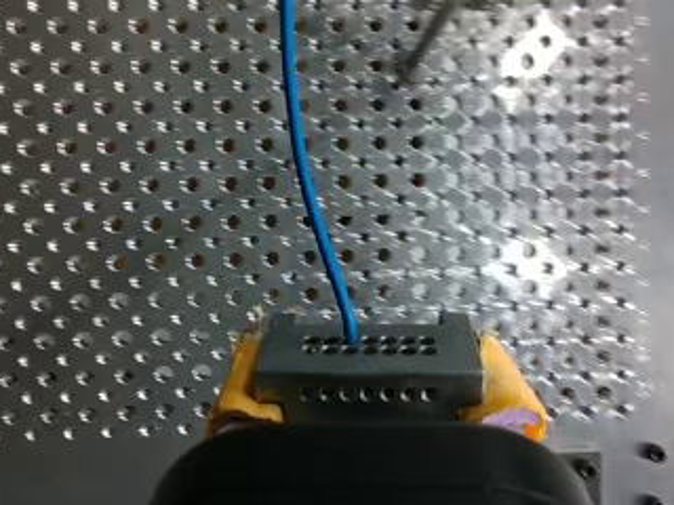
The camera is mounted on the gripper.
Question: Is the point at (479,270) less than 21 cm away from where the picture was taken?
Answer: no

Question: What's the distance from my viewpoint to the point at (41,104)?
Answer: 33.1 cm

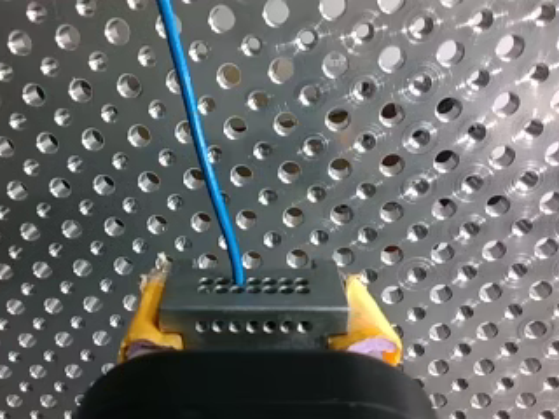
Question: Is the point at (245,110) less than 30 cm away from where the picture was taken?
Answer: yes

Question: What's the distance from my viewpoint to the perforated table @ (439,175)?
Answer: 21.3 cm

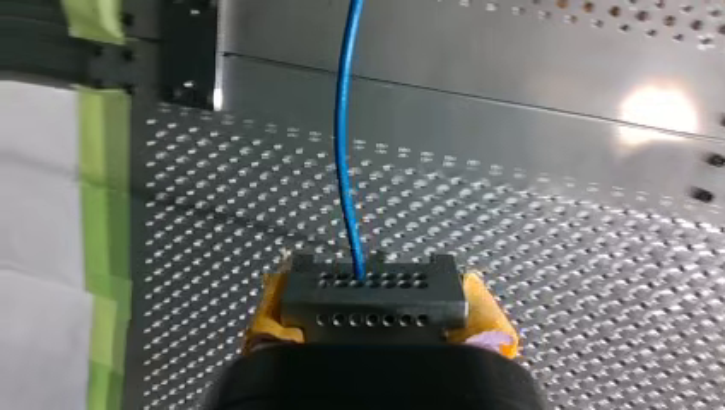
Question: Is the point at (238,241) less than 64 cm away from where the picture was taken?
Answer: yes

Question: What's the distance from my viewpoint to the point at (247,222)?
Answer: 48.8 cm

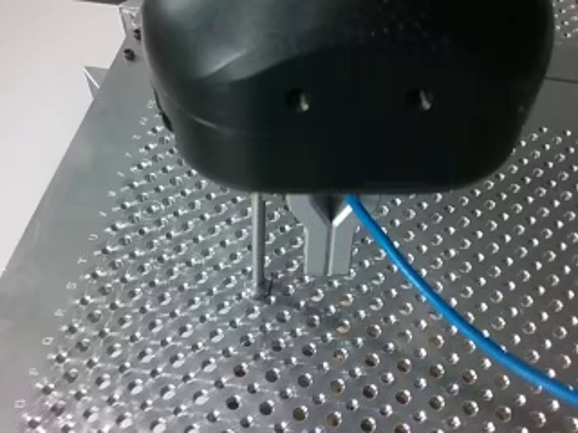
Question: Is the post @ (259,244) less than 70 cm away from where the picture was taken?
Answer: yes

Question: What's the distance from my viewpoint to the point at (165,239)?
Answer: 39.2 cm

